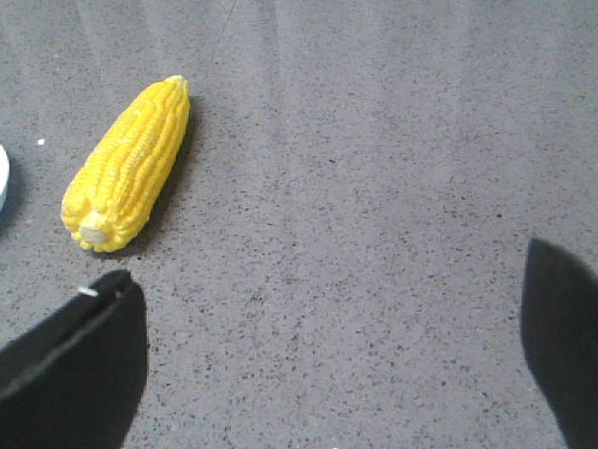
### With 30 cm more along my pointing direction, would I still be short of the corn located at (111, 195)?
No.

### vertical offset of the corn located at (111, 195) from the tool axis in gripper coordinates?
Down by 8.0 cm.

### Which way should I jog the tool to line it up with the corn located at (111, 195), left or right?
Left.

